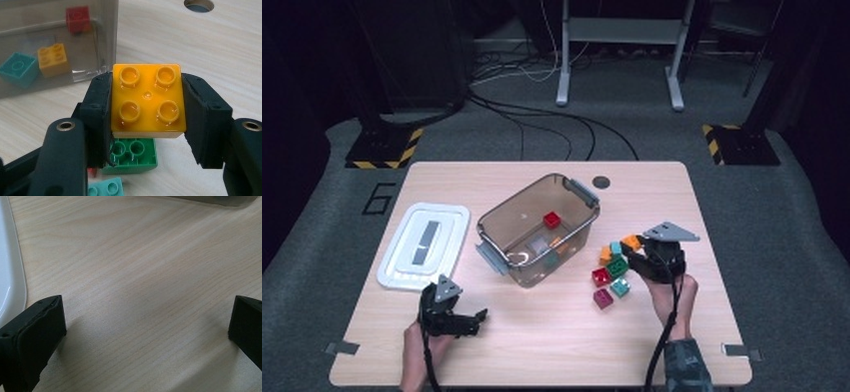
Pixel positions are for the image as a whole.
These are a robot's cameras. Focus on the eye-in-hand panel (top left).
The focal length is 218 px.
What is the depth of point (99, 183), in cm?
17.0
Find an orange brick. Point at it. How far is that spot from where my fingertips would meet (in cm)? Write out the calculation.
Where the fingertips would meet: at (144, 88), depth: about 11.2 cm
Orange brick: at (148, 100), depth: about 9.5 cm
Forward = object depth - fingertip depth = 9.5 - 11.2 = -1.7 cm
Right of the fingertips: about 0.0 cm
Down from the fingertips: about 0.4 cm
Total distance = sqrt(forward^2 + right^2 + down^2) = sqrt((-1.7)^2 + 0.0^2 + 0.4^2) = 1.7 cm
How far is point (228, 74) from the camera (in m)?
0.265
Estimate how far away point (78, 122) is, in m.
0.070
